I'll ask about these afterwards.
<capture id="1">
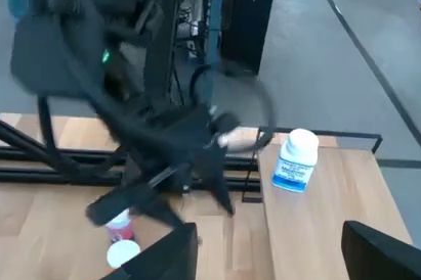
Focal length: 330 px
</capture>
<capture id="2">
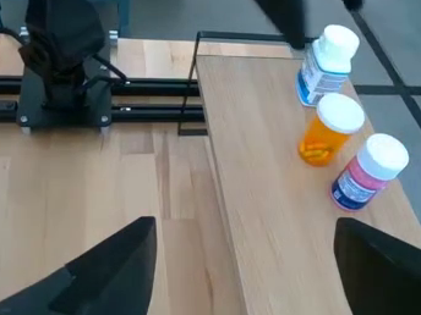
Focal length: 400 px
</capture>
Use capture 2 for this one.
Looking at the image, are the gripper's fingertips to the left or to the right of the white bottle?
left
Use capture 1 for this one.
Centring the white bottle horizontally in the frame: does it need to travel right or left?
left
